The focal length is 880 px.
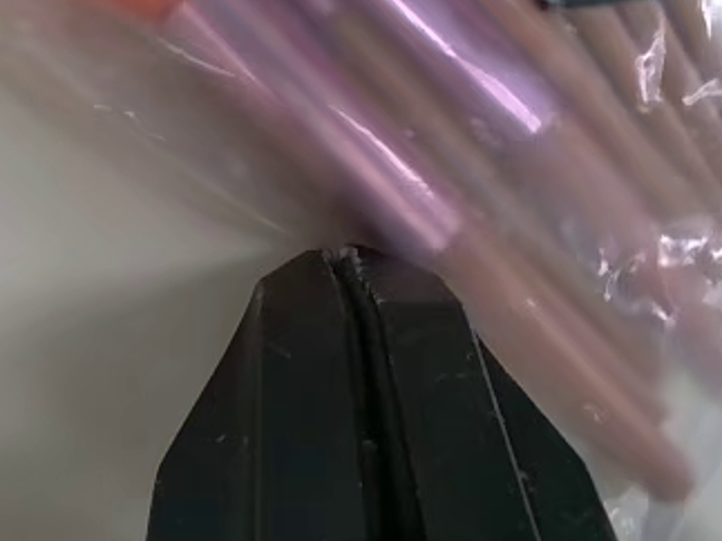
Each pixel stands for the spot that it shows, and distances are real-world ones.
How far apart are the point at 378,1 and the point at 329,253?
0.089 feet

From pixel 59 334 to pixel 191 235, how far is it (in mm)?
17

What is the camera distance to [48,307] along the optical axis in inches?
3.42

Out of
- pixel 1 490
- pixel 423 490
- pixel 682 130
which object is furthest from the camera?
pixel 682 130

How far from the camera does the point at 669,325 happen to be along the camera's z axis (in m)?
0.116

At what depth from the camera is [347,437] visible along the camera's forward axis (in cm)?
6.4

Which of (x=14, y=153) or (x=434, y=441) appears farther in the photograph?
(x=14, y=153)

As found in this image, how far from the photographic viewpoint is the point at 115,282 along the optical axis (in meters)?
0.089

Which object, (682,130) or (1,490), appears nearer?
(1,490)

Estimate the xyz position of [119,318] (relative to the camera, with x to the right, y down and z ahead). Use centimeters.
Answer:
(-2.5, 0.5, 9.0)

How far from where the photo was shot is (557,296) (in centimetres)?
10.6

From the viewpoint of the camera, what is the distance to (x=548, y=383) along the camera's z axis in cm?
10.7

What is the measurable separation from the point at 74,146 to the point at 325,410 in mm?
40

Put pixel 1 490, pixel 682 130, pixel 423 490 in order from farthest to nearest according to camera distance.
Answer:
pixel 682 130
pixel 1 490
pixel 423 490

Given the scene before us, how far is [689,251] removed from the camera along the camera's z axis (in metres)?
0.117

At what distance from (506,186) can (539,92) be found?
0.012 m

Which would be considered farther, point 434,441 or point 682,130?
point 682,130

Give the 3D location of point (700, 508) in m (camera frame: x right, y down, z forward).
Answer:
(0.043, 0.030, 0.121)

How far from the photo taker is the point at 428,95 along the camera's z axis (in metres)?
0.096

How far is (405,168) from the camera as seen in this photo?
0.095 m

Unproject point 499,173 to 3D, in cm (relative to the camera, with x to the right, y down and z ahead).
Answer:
(1.5, -1.1, 10.2)
